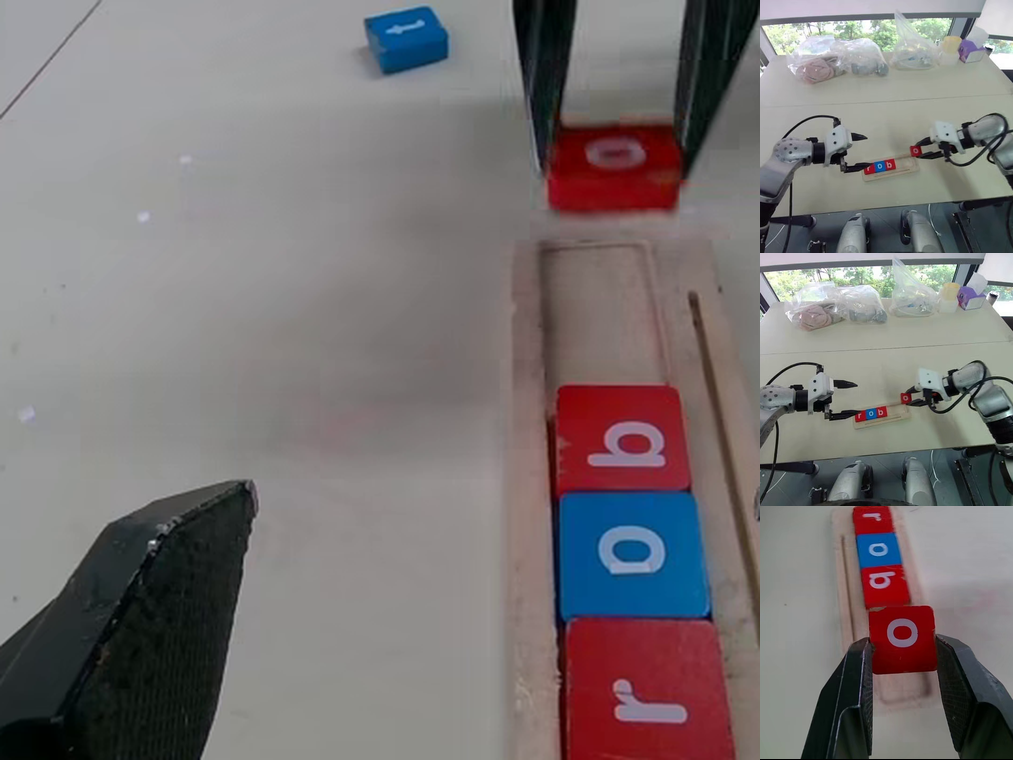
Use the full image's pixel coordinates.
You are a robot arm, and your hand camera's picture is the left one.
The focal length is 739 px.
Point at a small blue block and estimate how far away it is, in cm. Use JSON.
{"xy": [403, 38], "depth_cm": 30.0}
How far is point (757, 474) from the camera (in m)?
0.171
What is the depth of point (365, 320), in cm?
22.4
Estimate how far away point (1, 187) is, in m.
0.290
